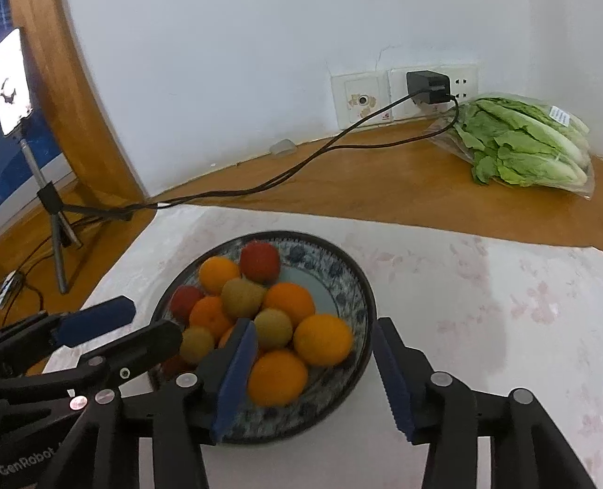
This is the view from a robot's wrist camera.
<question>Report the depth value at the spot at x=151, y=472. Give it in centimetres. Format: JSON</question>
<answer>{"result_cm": 13.4}</answer>
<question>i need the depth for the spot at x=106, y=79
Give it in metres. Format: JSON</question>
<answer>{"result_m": 0.290}</answer>
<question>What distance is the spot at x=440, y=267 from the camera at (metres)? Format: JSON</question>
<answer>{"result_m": 0.209}</answer>
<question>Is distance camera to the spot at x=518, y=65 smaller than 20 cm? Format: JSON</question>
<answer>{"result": false}</answer>
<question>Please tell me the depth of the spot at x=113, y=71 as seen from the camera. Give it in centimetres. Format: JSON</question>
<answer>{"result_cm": 28.7}</answer>
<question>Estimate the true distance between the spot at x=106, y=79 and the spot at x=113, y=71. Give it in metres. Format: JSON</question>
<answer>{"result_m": 0.016}</answer>
